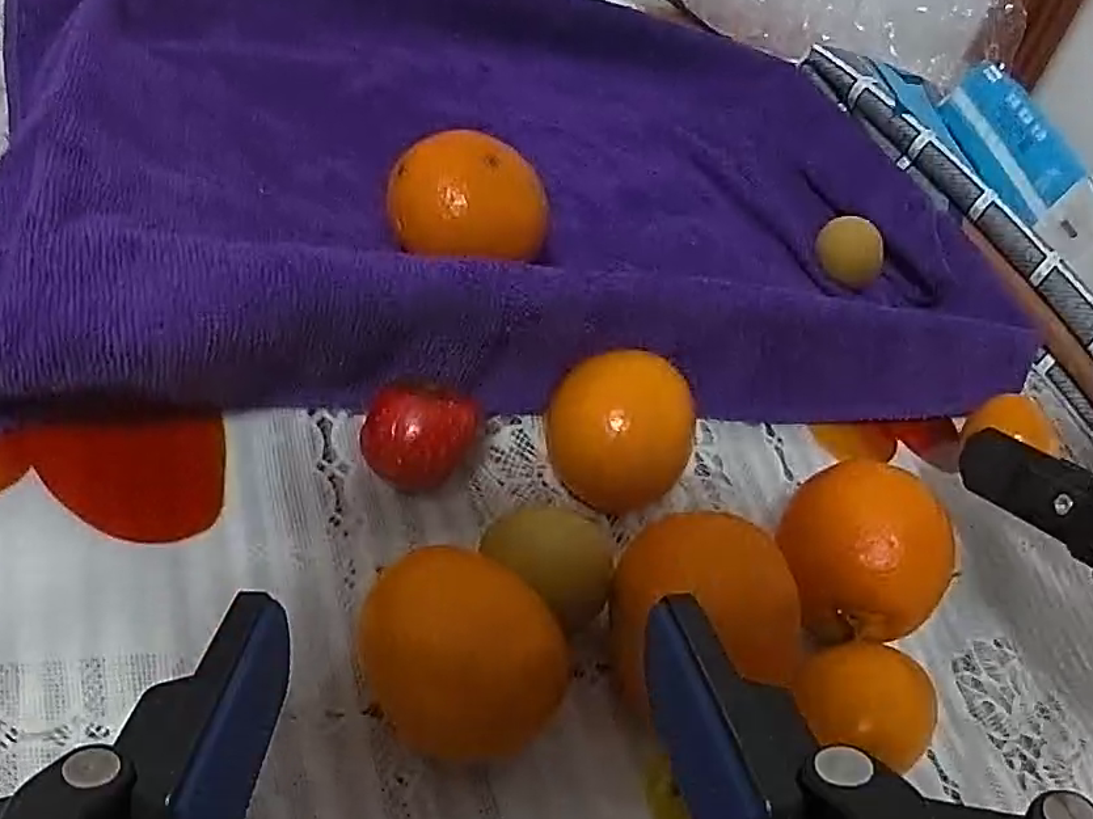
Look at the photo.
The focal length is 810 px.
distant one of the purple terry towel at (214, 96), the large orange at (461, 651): the purple terry towel
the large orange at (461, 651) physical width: 29 mm
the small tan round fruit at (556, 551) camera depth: 144 mm
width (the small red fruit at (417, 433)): 21 mm
